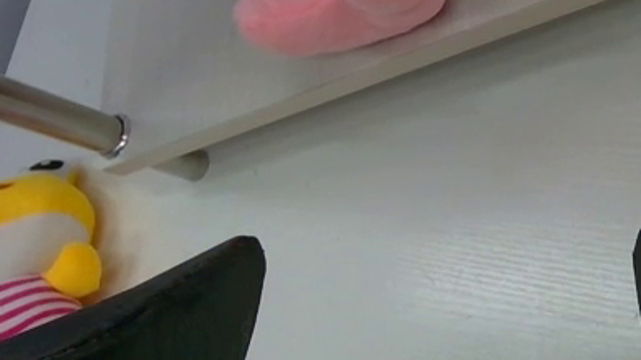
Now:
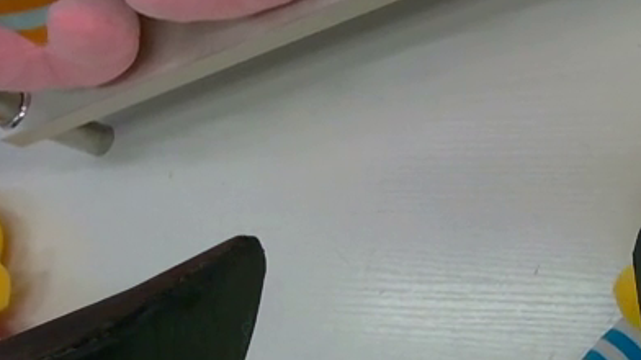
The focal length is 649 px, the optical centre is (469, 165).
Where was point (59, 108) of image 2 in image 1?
[161, 137]
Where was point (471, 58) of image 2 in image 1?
[599, 86]
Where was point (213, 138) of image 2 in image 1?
[313, 164]
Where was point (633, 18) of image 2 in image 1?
out of view
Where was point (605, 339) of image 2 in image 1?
out of view
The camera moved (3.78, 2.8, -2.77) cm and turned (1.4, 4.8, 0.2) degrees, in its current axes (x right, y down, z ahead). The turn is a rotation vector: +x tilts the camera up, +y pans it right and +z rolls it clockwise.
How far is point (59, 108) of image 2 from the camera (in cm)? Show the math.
Match in image 1: (161, 137)
Lens distortion: small
With the camera's turn undone = (161, 137) rotated by (-1.4, -4.8, -0.2) degrees = (92, 153)
Parallax in y = 153 - 108 = 45 px
Pixels from centre = 153 - 165 = -12 px
Depth = (focal length × move down - pixels from centre × move ahead) / parallax = (649 × 2.8 - (-12) × (-2.77)) / 45 = (1817.2 - 33.24) / 45 = 1783.96 / 45 = 39.6 cm
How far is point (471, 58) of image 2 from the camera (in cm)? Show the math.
Match in image 1: (599, 86)
Lens distortion: small
With the camera's turn undone = (599, 86) rotated by (-1.4, -4.8, -0.2) degrees = (543, 103)
Parallax in x = 543 - 471 = 72 px
Pixels from centre = 543 - 469 = 74 px
Depth = (focal length × move right - pixels from centre × move ahead) / parallax = (649 × 3.78 - 74 × (-2.77)) / 72 = (2453.22 - (-204.98)) / 72 = 2658.2 / 72 = 36.9 cm
